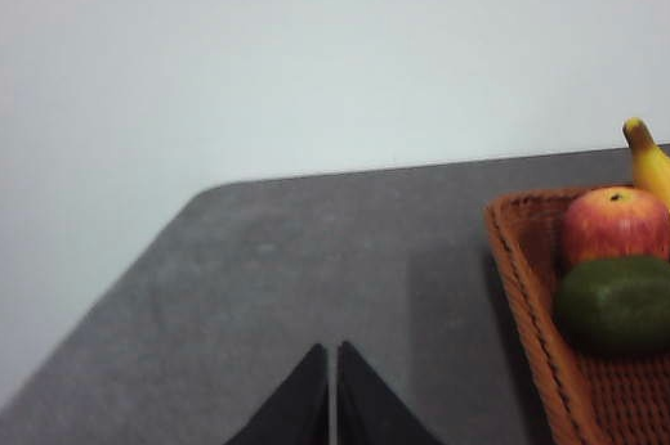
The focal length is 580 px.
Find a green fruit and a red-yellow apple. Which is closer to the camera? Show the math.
Green fruit: at (625, 306), depth ≈ 31.9 cm
Red-yellow apple: at (620, 220), depth ≈ 37.2 cm
Depths: 31.9 < 37.2
Answer: green fruit
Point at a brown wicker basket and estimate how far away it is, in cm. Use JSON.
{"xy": [620, 418], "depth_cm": 30.1}
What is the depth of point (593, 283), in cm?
33.0
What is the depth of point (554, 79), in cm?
68.8
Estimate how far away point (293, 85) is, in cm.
71.0
